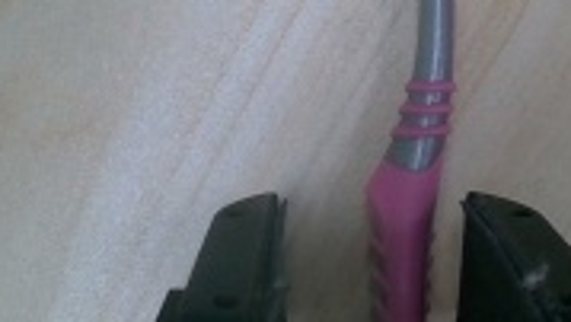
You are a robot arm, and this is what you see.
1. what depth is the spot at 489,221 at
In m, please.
0.086
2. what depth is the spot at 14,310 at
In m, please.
0.117
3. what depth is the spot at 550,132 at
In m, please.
0.116
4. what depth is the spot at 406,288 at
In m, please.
0.103
